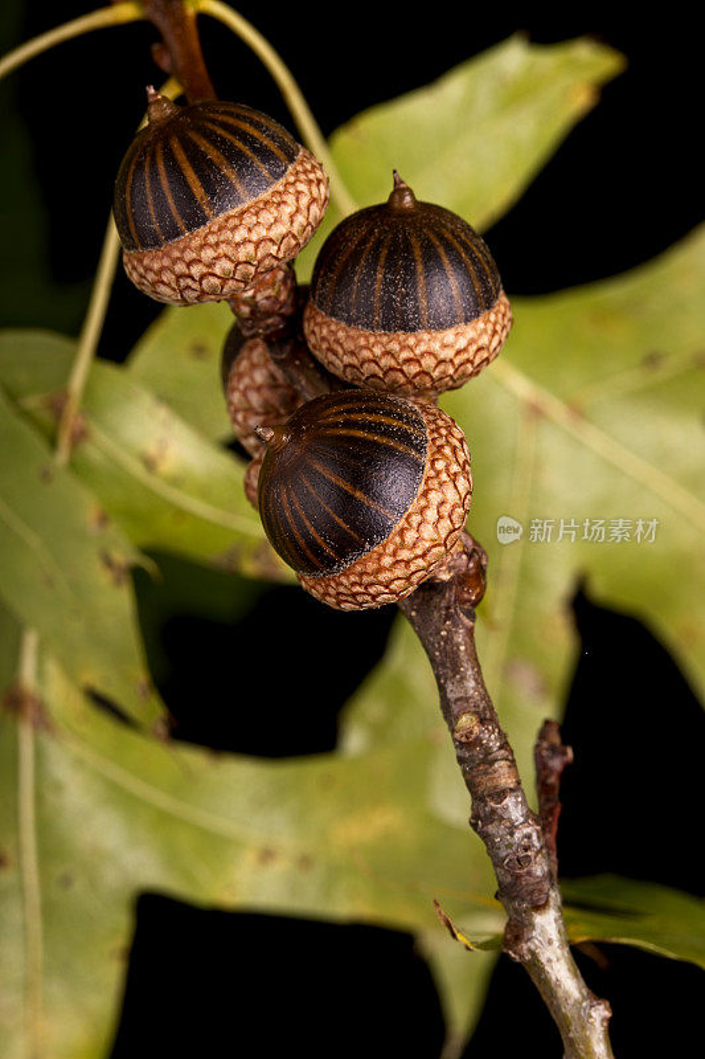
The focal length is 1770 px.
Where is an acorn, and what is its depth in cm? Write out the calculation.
Pixel: (405, 298)
Opposite edges: (323, 245), (495, 356)
Span in pixels = √((495 - 323)² + (356 - 245)²) = 205 px
Physical span ≈ 1.4 cm
Depth = focal length · physical span / span in pixels = 1770 · 1.4 / 205 = 12.1 cm
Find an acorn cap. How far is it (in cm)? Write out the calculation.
Pixel: (364, 494)
Opposite edges: (319, 597), (406, 401)
Span in pixels = √((406 - 319)² + (597 - 401)²) = 214 px
Physical span ≈ 1.4 cm
Depth = focal length · physical span / span in pixels = 1770 · 1.4 / 214 = 11.6 cm
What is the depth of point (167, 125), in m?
0.119
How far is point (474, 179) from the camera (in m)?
0.177
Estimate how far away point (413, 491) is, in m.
0.117
